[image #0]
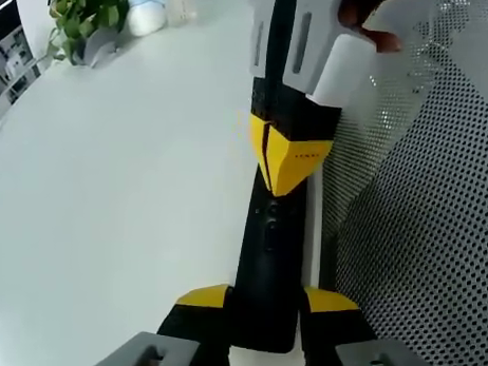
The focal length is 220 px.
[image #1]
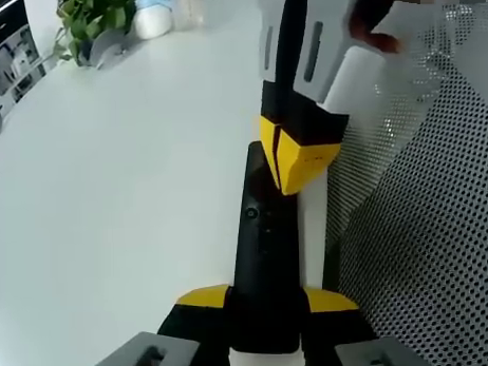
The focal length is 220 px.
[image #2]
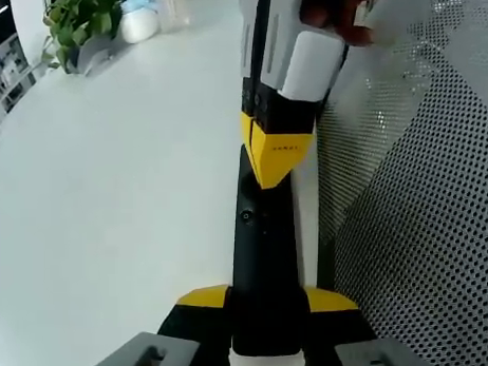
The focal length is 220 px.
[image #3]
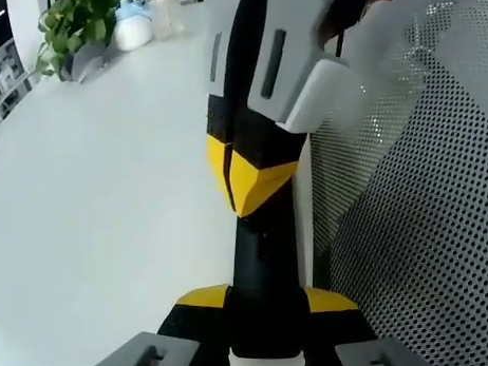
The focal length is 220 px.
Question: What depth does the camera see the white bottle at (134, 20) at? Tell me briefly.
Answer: It's roughly 40.9 centimetres from the lens.

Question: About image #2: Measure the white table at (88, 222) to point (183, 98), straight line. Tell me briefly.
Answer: Best guess: 18.3 centimetres.

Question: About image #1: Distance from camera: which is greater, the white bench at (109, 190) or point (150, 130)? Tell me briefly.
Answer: Point (150, 130) is deeper.

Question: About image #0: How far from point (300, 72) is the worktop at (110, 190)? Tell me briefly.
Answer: It's about 19.0 centimetres.

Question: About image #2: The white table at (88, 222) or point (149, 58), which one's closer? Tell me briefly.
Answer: The nearer one is the white table at (88, 222).

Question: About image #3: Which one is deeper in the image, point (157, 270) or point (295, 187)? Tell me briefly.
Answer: Point (295, 187), it's more distant.

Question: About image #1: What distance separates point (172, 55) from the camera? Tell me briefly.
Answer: Its depth is about 36.7 centimetres.

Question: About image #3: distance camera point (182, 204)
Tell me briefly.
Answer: The depth is 17.6 centimetres.

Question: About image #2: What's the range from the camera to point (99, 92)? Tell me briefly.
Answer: Around 32.2 centimetres.

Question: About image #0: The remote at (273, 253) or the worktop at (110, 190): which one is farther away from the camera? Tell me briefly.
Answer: Looks like the worktop.

